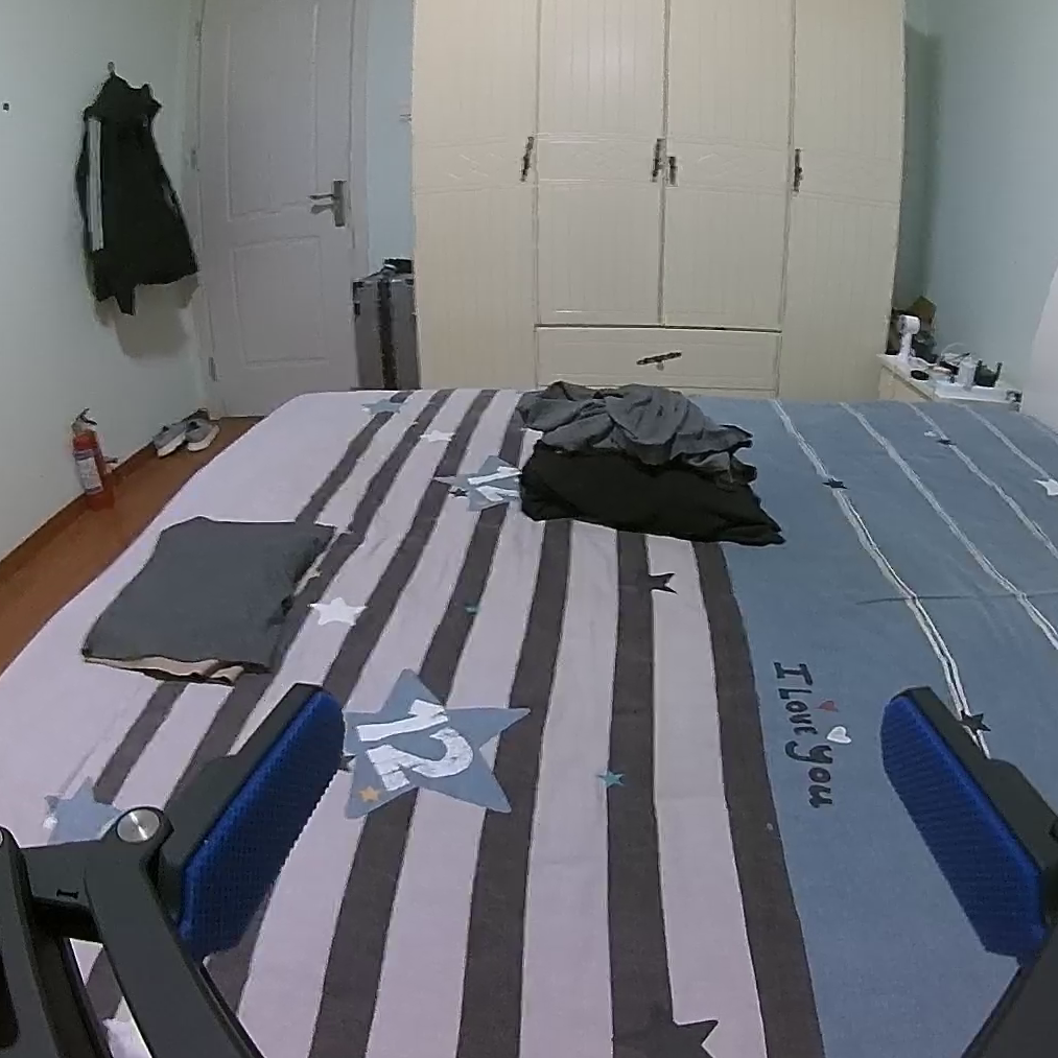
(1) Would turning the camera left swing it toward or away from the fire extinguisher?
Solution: Toward
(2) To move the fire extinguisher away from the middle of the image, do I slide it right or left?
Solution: Left
